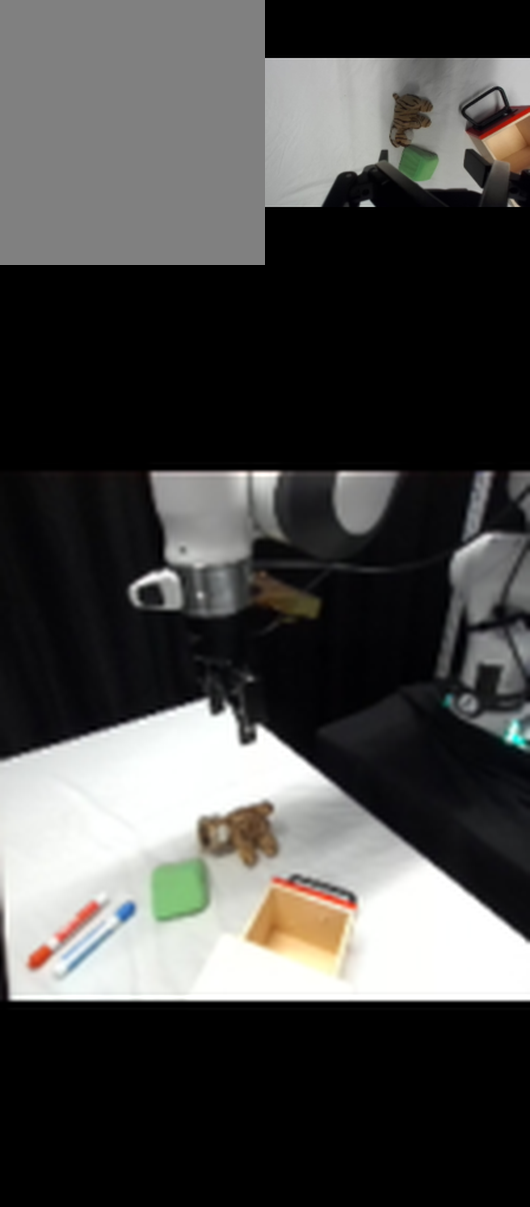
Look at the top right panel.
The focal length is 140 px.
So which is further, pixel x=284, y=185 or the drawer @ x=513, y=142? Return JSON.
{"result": "pixel x=284, y=185"}
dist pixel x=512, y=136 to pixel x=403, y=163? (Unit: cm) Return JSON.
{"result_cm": 30}
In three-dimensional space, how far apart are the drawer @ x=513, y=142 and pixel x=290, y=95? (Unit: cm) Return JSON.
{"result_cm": 61}
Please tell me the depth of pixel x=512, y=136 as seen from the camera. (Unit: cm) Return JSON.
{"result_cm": 38}
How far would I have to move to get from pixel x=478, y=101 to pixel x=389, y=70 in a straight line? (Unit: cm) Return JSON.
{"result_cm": 23}
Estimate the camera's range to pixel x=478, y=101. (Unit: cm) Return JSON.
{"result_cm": 35}
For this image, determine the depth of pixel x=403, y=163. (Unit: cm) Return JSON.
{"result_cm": 40}
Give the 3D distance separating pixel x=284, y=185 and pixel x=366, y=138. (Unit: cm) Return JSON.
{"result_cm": 32}
